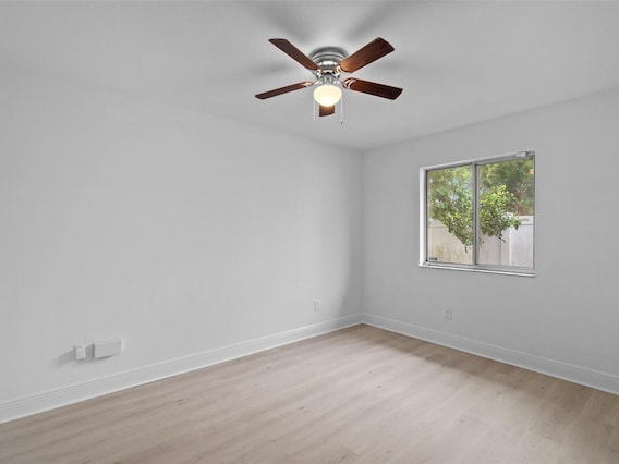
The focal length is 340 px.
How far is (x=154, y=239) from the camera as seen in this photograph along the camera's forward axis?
10.2 feet

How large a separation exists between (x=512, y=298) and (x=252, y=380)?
264 centimetres

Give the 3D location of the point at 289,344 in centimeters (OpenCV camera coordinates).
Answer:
(-23, 131, 400)

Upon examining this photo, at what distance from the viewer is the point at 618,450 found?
2.07 meters

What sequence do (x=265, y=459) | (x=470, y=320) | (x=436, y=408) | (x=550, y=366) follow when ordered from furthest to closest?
(x=470, y=320) > (x=550, y=366) > (x=436, y=408) > (x=265, y=459)

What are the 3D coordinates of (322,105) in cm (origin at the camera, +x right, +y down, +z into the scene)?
(9, -90, 243)

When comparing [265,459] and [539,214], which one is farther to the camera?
[539,214]

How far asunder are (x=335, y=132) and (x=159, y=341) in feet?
9.38

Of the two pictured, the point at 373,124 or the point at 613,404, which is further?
the point at 373,124

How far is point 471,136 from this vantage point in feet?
12.2

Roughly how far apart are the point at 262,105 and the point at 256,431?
2.65 m

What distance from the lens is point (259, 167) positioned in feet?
12.6

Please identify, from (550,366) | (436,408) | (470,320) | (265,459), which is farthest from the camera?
(470,320)

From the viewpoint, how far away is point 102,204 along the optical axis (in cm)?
284

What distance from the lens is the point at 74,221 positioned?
2713 millimetres

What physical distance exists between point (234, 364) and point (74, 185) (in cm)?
213

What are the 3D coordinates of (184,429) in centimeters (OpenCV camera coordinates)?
(-83, 132, 231)

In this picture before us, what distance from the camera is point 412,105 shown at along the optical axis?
316cm

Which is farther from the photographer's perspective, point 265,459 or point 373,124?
point 373,124

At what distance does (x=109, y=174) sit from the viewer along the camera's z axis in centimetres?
288

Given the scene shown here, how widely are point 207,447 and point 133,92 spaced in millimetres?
2747

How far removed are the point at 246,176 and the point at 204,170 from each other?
1.56 ft

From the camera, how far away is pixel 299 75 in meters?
2.58
